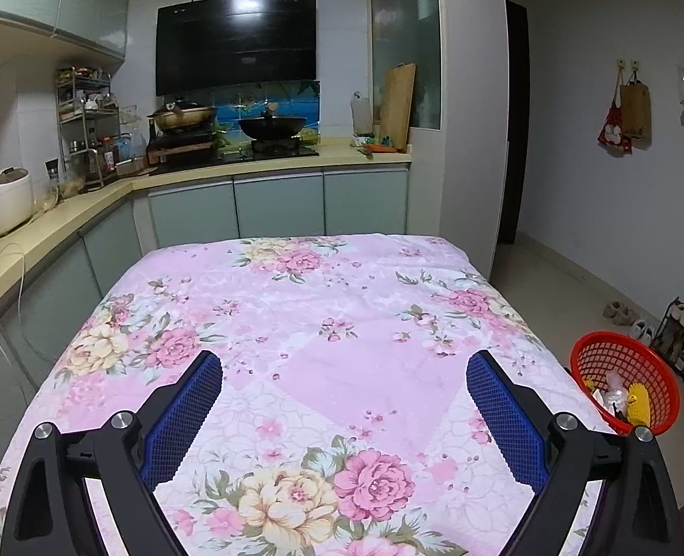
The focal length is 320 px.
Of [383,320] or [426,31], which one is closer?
[383,320]

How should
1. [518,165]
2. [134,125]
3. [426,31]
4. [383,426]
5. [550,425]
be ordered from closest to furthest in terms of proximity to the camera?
1. [550,425]
2. [383,426]
3. [426,31]
4. [134,125]
5. [518,165]

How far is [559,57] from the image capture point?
1458 mm

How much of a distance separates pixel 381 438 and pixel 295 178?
112.7 cm

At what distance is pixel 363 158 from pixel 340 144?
53.2 cm

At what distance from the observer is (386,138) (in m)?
1.37

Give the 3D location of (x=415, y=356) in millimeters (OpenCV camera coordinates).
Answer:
(85, 90, 354)

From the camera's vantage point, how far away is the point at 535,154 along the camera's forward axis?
80.45 inches

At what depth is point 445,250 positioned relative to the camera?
612 millimetres

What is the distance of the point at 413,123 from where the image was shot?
123.9 centimetres

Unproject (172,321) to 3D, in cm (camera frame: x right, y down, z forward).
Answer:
(-23.9, 6.3, 40.4)

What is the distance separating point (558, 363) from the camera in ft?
1.03

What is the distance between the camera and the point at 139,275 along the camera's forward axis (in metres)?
0.50

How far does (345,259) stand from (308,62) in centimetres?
136.2

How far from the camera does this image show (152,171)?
1.19 m

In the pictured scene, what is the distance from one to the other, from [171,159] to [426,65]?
124.3cm

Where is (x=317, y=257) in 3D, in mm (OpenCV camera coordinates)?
(-44, -37, 576)

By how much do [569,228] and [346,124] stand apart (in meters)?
1.75

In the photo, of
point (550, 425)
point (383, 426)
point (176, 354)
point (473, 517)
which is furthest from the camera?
point (176, 354)

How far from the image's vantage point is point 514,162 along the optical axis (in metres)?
2.12

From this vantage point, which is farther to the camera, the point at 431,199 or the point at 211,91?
the point at 211,91

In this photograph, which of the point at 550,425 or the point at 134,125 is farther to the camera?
the point at 134,125

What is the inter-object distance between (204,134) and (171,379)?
3.880 ft
